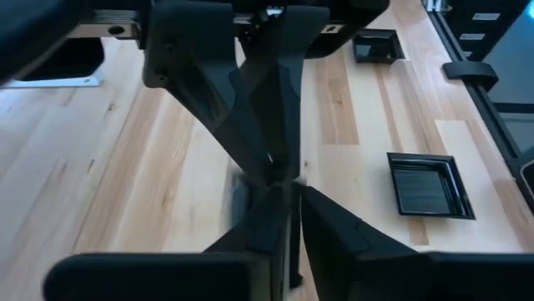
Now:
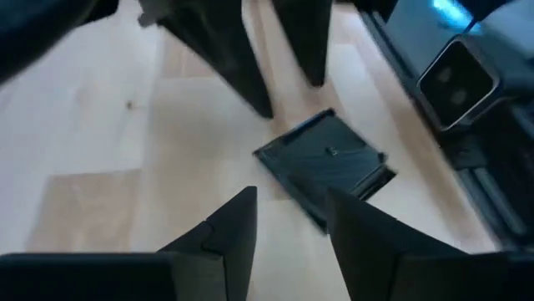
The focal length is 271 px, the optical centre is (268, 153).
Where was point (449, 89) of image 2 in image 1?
out of view
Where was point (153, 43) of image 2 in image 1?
[312, 113]
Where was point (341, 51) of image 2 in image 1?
[453, 128]
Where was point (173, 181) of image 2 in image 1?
hidden
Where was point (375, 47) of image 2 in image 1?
[483, 125]
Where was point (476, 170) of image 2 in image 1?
out of view
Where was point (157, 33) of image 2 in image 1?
[313, 104]
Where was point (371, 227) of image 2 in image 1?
on the gripper
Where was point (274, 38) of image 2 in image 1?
[399, 113]
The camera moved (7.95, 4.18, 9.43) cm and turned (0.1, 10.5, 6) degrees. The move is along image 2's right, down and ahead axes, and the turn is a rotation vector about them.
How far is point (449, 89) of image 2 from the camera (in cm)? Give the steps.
Match in image 1: out of view, so can't triangulate
Estimated depth ≈ 16.5 cm
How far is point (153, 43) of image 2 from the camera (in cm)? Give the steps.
Match in image 1: (312, 113)
Lens distortion: small
Without the rotation = (312, 113) rotated by (-0.1, -10.5, -6) degrees = (258, 112)
Parallax in x = 258 - 153 = 105 px
Pixels from centre = 258 - 268 = -10 px
Depth = (focal length * move right - pixels from centre * move ahead) / parallax = (271 * 7.95 - (-10) * 9.43) / 105 = (2154.45 - (-94.3)) / 105 = 2248.75 / 105 = 21.4 cm
